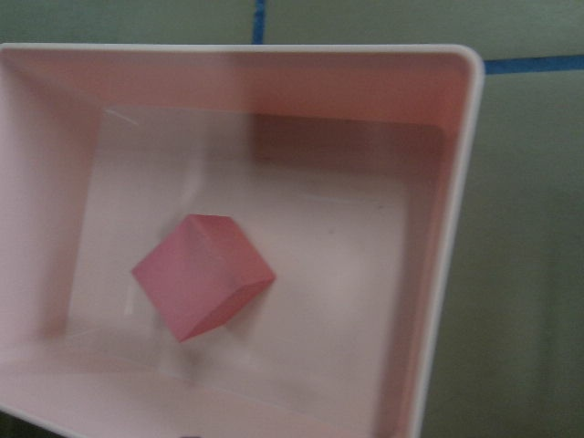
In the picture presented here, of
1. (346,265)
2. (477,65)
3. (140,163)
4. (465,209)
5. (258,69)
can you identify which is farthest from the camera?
(140,163)

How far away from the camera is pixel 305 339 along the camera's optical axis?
12.38 inches

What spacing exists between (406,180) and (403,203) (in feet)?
0.055

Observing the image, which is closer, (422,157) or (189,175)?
(422,157)

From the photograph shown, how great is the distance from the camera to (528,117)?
10.95 inches

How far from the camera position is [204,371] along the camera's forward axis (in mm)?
339

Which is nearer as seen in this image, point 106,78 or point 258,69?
point 258,69

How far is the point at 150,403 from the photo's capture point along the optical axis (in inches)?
11.91

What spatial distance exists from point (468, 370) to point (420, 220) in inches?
4.13

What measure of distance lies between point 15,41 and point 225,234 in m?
0.327

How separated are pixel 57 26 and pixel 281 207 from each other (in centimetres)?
29.8

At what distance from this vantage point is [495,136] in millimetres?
284

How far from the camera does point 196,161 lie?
1.158ft

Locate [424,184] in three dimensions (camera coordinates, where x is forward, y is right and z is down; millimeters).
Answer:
(295, 92, -23)

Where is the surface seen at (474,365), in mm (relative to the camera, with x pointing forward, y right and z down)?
(280, 120, 98)

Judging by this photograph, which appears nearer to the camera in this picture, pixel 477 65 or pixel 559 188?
pixel 477 65

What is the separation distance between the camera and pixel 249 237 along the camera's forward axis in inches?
13.12

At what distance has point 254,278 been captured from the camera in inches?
11.34

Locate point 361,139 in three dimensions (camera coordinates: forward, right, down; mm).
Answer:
(310, 50, -58)

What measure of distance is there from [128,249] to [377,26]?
274 millimetres

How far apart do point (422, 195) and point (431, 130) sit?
4.6 centimetres

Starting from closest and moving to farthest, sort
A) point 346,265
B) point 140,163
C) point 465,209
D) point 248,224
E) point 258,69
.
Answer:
1. point 258,69
2. point 465,209
3. point 346,265
4. point 248,224
5. point 140,163

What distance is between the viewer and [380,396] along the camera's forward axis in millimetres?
296
